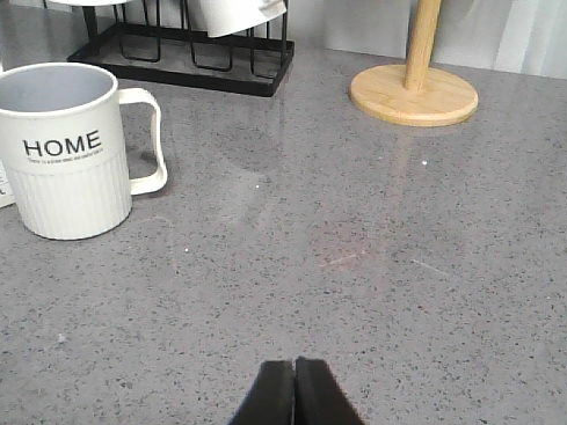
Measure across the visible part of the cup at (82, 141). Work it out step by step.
Physical size ≈ 12.1 cm
Edges: (54, 63), (113, 227)
Size in the image = √((113 - 54)² + (227 - 63)²) = 174 px
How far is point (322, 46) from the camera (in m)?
0.732
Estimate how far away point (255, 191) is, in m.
0.462
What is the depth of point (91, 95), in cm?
40.9
